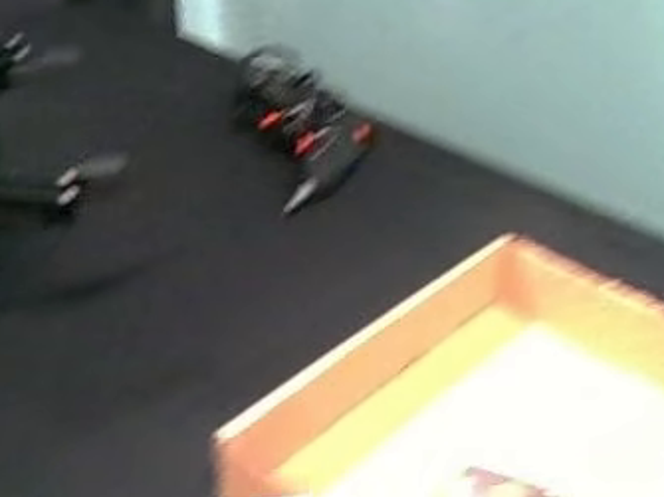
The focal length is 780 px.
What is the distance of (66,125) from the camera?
57.9cm

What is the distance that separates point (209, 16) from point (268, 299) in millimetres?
810

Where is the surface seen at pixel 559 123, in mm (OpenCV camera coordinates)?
(228, -126, 840)

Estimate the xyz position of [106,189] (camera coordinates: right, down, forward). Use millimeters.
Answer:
(-150, -40, 506)

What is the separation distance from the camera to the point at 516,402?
14.76 inches

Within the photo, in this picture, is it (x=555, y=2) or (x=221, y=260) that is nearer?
(x=221, y=260)

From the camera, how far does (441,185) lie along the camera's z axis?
1.769 ft

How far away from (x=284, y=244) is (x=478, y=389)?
149 mm

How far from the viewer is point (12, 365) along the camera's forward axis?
1.200 ft

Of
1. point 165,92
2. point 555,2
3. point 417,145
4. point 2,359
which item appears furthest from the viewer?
point 555,2

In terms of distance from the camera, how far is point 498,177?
55.3 cm

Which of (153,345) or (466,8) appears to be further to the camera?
(466,8)

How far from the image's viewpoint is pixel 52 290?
1.362 ft

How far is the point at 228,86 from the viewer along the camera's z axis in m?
0.650

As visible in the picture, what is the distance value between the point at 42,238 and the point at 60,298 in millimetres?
62

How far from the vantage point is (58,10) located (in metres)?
0.792

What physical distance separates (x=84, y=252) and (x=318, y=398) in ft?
0.626

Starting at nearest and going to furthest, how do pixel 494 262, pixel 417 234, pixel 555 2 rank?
pixel 494 262 → pixel 417 234 → pixel 555 2

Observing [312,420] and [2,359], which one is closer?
[312,420]

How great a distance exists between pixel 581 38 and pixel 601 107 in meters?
0.069

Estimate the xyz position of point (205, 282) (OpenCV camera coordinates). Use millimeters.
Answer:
(-72, 19, 434)

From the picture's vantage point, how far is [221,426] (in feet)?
1.138

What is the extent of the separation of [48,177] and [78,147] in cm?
24.0
